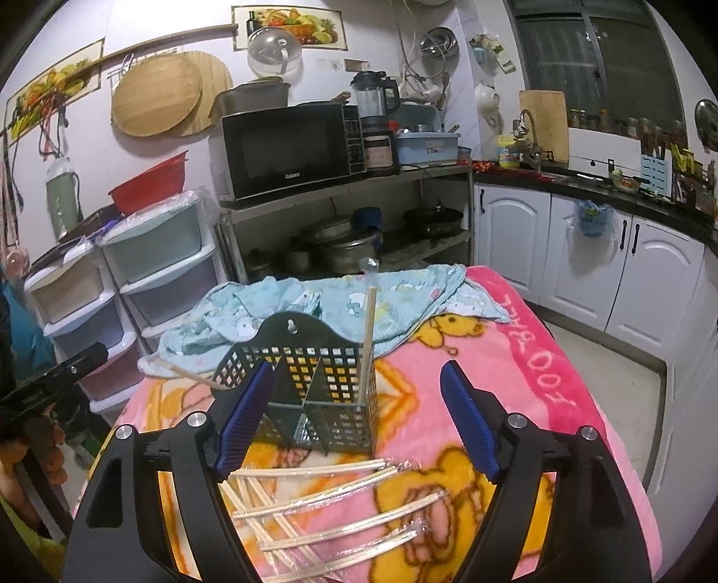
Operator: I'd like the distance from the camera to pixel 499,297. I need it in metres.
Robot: Approximately 0.532 m.
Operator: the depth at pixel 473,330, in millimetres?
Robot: 454 mm from the camera.
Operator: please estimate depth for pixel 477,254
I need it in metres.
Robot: Maybe 1.428 m.
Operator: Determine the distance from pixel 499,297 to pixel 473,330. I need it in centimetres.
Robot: The distance is about 13.8 cm.
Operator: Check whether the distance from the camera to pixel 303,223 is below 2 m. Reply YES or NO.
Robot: YES
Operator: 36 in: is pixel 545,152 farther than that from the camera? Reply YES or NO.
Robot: YES
